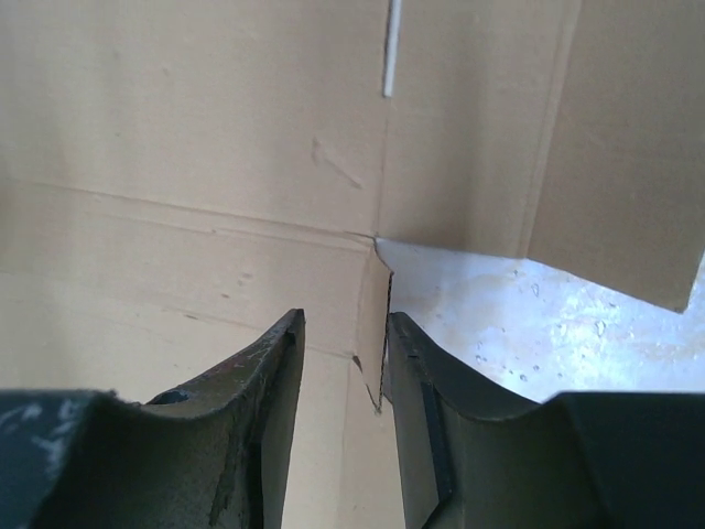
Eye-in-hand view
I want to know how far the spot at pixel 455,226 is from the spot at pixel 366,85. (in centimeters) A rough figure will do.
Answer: The 3D distance between the spot at pixel 455,226 and the spot at pixel 366,85 comes to 7 centimeters.
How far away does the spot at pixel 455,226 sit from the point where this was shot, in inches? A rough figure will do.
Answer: From where the picture was taken, the spot at pixel 455,226 is about 7 inches away.
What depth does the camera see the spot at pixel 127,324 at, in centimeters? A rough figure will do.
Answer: The spot at pixel 127,324 lies at roughly 26 centimeters from the camera.
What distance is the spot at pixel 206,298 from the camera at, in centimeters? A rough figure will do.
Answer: The estimated depth of the spot at pixel 206,298 from the camera is 24 centimeters.
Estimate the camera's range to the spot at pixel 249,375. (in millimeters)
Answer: From where the picture was taken, the spot at pixel 249,375 is about 87 millimeters away.
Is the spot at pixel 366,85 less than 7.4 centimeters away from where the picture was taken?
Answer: no
